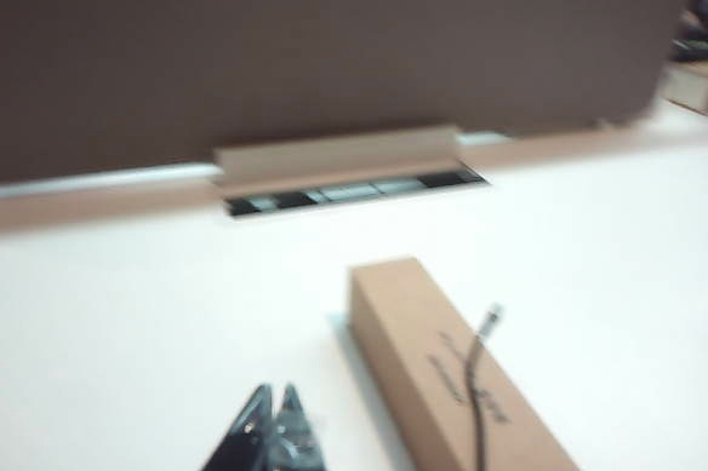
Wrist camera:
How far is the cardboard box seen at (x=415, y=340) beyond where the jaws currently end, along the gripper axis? approx. 24 centimeters
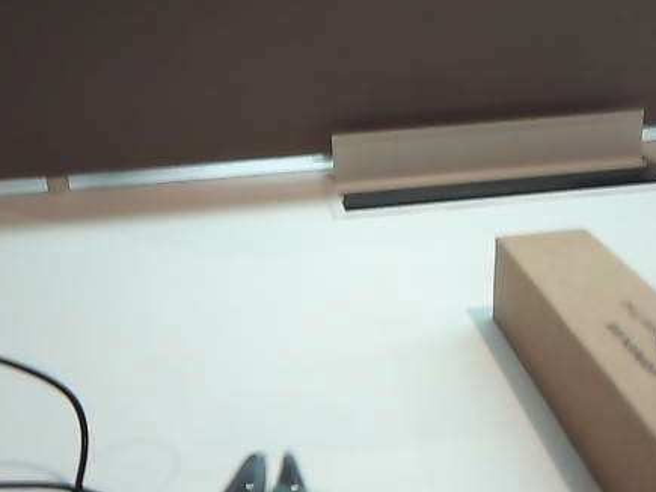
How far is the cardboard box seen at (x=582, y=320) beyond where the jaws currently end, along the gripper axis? approx. 23 centimeters
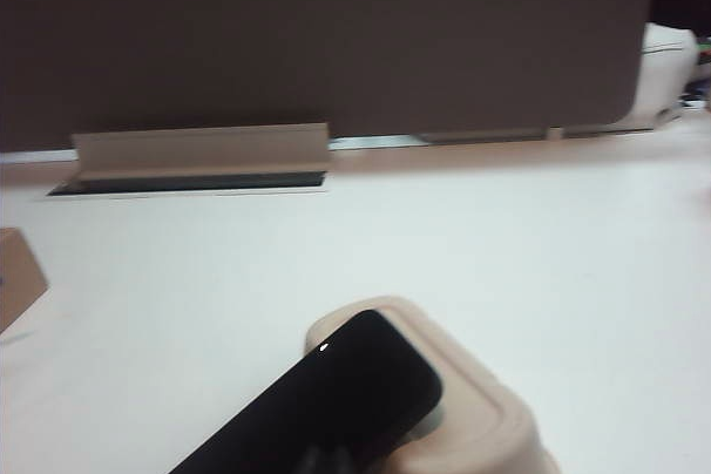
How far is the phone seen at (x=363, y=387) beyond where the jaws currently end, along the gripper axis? approx. 14 centimeters
